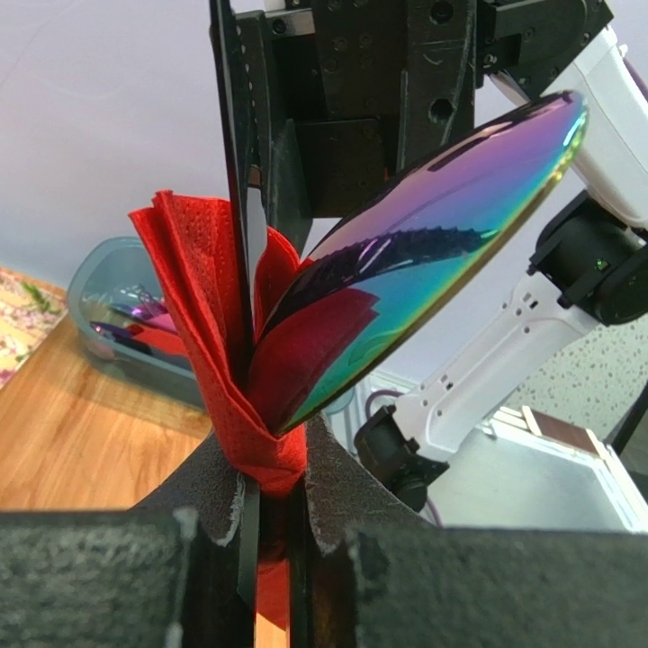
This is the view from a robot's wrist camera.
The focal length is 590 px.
(1) length the iridescent spoon please
Measure in centimeters. No need to be exact. Digits only.
Solution: 7
(2) Identify whichever of the iridescent spoon and the plastic container seen at x=113, y=271 lies farther from the camera.
Solution: plastic container
